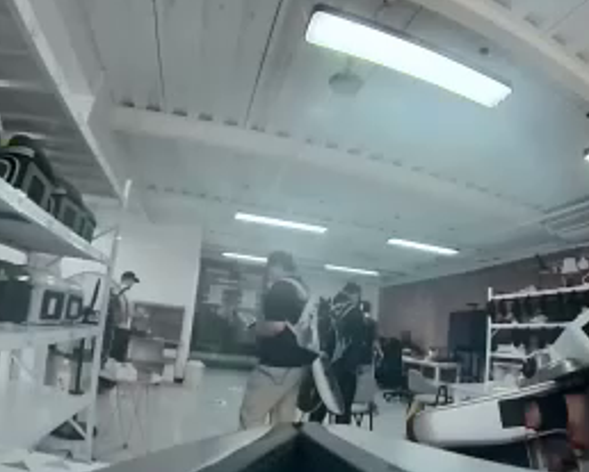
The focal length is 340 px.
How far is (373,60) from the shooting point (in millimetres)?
1674

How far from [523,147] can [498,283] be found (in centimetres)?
252.1

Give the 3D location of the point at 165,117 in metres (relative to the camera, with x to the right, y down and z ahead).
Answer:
(-1.140, -1.061, 2.880)

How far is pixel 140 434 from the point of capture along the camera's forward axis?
268.8cm

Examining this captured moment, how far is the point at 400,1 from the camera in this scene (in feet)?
5.32

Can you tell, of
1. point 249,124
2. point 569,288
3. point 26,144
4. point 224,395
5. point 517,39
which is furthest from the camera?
point 224,395

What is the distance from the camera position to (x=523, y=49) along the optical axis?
61.57 inches

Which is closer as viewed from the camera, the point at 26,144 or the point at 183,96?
the point at 26,144

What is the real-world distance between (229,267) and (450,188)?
3.18 metres

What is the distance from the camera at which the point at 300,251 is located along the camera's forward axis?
4.85 m

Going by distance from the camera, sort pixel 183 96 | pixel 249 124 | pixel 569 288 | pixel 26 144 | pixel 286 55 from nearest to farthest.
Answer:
1. pixel 26 144
2. pixel 286 55
3. pixel 183 96
4. pixel 249 124
5. pixel 569 288

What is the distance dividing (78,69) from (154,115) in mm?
873

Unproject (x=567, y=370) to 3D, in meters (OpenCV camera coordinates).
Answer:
(0.194, 0.094, 0.198)

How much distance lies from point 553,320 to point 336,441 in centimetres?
464.8

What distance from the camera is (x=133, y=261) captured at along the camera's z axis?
16.157ft

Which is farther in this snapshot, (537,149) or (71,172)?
(537,149)

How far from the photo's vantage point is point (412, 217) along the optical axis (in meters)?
4.47

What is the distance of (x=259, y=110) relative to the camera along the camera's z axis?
2.79 metres

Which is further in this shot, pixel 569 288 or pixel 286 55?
pixel 569 288

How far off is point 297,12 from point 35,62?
4.780 feet

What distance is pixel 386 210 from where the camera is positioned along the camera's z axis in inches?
173.94

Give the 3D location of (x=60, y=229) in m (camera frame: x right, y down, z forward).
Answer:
(-0.907, -0.032, 1.188)

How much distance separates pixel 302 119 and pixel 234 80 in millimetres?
677
